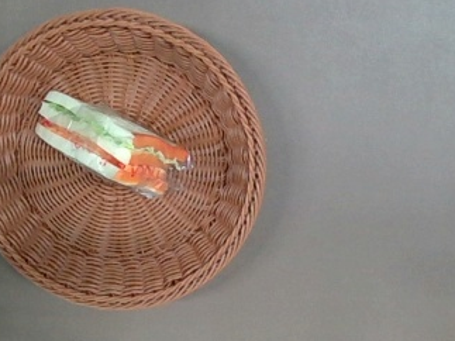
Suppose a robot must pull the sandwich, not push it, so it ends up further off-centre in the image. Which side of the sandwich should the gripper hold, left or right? left
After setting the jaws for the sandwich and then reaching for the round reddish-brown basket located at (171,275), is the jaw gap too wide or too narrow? too narrow
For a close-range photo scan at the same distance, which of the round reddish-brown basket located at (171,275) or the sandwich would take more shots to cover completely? the round reddish-brown basket
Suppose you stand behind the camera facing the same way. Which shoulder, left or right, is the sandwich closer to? left
